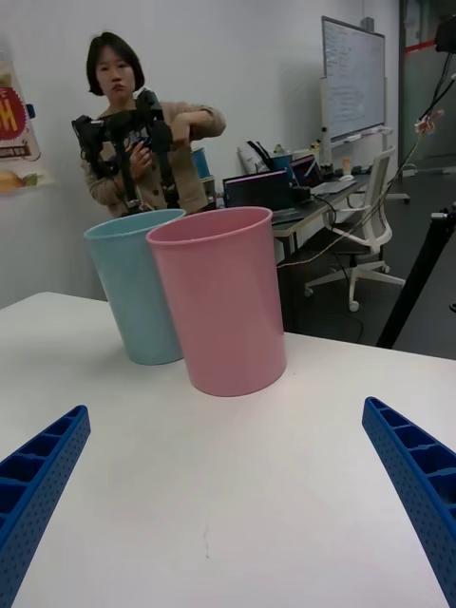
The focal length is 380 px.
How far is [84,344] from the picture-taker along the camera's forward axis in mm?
716

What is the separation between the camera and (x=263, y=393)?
48.8cm

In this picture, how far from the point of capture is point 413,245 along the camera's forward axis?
3021 millimetres

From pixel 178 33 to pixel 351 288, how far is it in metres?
1.75

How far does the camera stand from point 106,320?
31.52 inches

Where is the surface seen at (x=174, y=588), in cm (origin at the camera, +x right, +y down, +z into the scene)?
(-3.9, 22.1, 28.8)

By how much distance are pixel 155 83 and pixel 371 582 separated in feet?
7.20

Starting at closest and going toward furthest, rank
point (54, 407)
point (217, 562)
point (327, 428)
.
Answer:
1. point (217, 562)
2. point (327, 428)
3. point (54, 407)

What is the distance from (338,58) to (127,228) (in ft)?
11.90

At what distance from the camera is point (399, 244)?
312.1 cm

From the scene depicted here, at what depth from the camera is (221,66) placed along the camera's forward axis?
2.32 metres

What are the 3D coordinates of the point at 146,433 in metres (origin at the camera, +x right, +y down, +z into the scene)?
(-0.095, 0.155, 0.456)

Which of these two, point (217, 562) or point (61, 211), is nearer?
point (217, 562)

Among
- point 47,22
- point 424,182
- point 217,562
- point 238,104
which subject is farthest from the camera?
point 424,182

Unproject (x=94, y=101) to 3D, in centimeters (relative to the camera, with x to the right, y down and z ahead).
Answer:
(-58.7, -93.3, 167.6)

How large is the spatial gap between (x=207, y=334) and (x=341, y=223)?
6.463ft

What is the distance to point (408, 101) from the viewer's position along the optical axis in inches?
193.30

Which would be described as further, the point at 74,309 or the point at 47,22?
the point at 47,22

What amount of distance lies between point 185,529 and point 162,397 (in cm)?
20.8

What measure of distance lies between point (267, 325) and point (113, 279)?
0.765 feet

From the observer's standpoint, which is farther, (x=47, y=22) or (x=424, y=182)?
(x=424, y=182)

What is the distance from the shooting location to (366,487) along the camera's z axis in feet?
1.10

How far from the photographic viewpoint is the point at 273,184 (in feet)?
5.42
